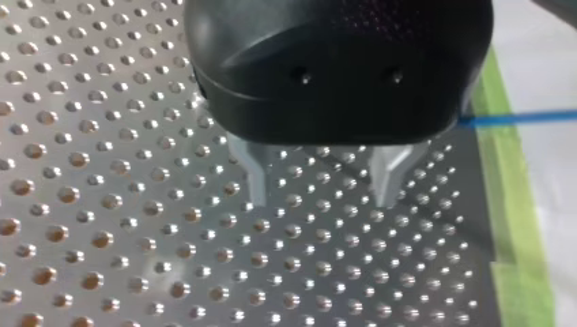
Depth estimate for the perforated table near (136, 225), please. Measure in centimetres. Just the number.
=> 21.1
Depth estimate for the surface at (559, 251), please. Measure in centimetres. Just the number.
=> 33.3
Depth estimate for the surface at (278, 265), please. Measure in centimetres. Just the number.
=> 23.3
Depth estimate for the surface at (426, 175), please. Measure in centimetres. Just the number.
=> 30.8
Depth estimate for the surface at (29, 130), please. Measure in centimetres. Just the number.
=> 20.9
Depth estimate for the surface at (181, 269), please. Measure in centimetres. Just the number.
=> 21.1
